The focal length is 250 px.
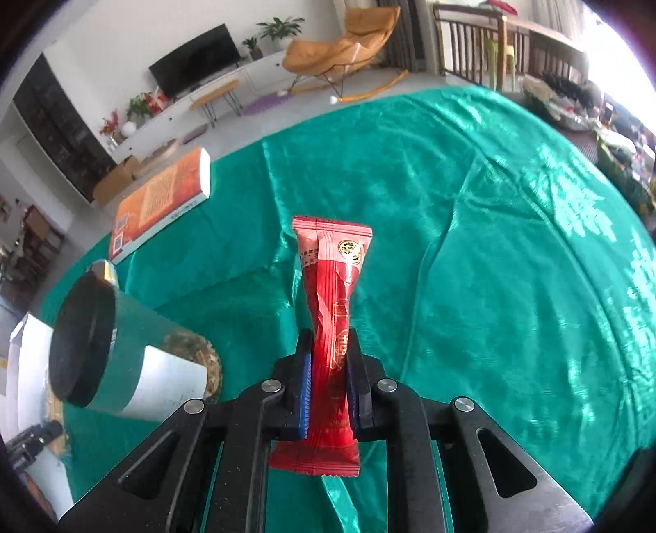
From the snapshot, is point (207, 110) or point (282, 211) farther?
point (207, 110)

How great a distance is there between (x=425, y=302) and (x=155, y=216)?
1.203ft

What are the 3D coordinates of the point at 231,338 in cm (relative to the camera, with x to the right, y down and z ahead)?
(-7.7, 5.4, 19.5)

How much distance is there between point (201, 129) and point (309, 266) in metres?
2.664

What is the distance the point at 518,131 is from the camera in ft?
0.806

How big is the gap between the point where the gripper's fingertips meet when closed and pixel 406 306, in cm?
7.5

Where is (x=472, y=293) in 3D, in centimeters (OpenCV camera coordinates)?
(11.0, 1.5, 16.5)

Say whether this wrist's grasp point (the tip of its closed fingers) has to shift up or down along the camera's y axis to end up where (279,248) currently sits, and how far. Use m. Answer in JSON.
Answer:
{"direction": "up", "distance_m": 0.059}

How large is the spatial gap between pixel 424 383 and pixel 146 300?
30.2cm

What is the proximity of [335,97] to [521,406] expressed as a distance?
1.893 meters

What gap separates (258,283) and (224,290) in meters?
0.037

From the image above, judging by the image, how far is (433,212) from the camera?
210 millimetres

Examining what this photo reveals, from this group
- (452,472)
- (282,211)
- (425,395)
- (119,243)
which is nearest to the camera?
(452,472)

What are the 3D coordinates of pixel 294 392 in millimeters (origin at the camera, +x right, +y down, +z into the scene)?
(-10, 38, 74)

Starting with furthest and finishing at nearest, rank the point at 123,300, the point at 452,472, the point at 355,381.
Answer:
the point at 123,300, the point at 355,381, the point at 452,472

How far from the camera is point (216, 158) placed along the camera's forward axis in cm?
155.1

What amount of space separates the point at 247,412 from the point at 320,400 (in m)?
0.038

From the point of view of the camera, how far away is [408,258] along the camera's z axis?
194 mm

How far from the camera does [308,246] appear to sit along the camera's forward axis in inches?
4.63

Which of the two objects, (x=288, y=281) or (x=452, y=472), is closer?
(x=452, y=472)

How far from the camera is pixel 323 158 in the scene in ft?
0.942

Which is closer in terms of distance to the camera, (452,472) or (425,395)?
(452,472)

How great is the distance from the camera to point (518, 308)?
0.148 m

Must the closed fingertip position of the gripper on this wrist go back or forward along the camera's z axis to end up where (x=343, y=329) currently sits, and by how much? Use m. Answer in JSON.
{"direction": "back", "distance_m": 0.026}

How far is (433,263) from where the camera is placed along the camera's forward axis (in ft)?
0.608

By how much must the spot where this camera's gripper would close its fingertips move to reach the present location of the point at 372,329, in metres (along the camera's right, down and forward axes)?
(0.033, 0.003, 0.043)

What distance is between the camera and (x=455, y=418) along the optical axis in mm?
58
